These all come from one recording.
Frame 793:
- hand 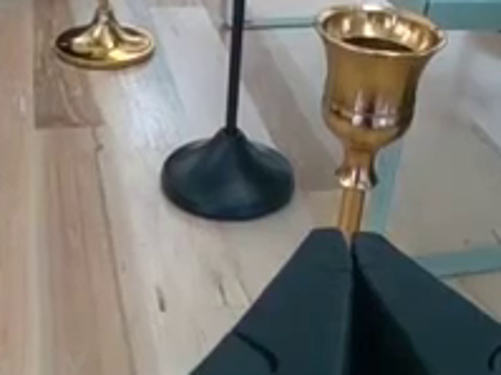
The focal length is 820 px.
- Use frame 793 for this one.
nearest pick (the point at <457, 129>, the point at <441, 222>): The point at <441, 222>.
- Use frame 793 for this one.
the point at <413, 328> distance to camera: 7.6cm.
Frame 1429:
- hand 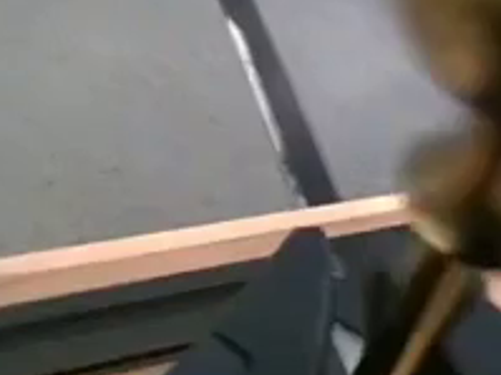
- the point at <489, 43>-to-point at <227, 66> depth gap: 132.7cm.
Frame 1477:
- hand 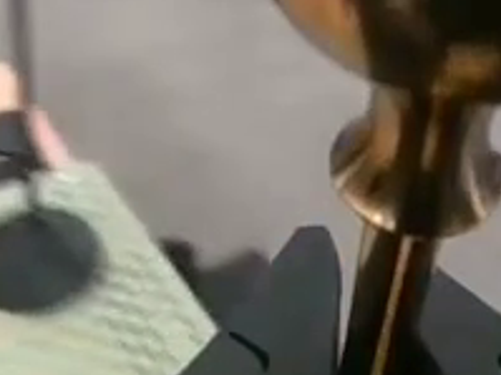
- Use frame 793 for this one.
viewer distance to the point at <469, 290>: 36.6cm.
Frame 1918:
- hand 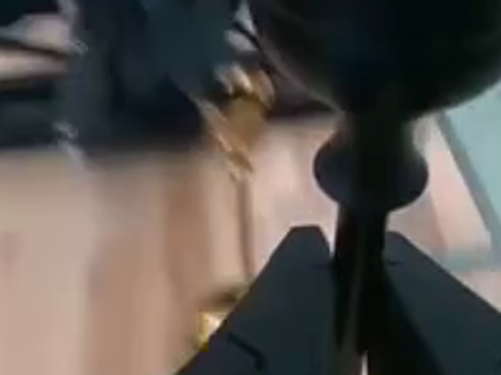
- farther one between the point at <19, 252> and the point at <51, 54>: The point at <51, 54>.
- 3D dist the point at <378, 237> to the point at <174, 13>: 20.4cm.
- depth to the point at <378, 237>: 9.5cm.
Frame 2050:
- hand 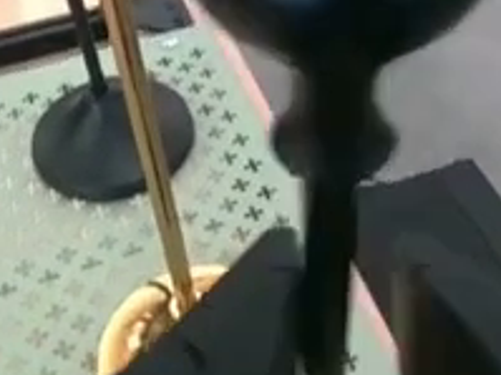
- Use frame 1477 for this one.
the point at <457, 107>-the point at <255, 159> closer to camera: The point at <457, 107>.
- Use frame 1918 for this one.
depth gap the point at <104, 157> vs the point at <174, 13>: 27.5cm.
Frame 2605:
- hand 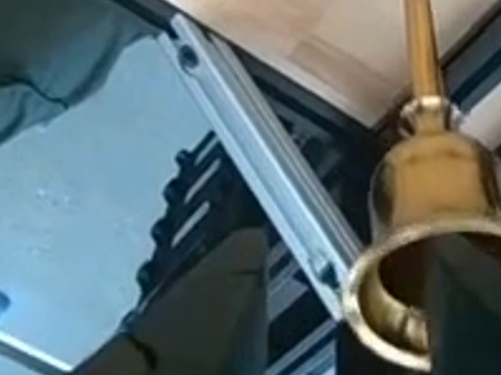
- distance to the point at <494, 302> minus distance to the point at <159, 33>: -29.2cm.
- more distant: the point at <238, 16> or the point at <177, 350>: The point at <238, 16>.
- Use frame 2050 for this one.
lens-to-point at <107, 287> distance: 29.8cm.
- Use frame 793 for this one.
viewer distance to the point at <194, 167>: 41.0cm.
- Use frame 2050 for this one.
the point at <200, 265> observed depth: 29.5cm.
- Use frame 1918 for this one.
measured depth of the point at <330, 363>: 7.0cm.
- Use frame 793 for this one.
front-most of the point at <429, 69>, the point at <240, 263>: The point at <240, 263>.
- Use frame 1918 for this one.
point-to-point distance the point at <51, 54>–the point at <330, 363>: 61.4cm.
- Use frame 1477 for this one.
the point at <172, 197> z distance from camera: 185.6cm.
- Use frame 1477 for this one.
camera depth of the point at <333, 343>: 7.4cm.
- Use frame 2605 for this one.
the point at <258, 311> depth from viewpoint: 9.0cm.
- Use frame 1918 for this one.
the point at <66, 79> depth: 58.0cm.
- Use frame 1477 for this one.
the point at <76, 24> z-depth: 237.8cm.
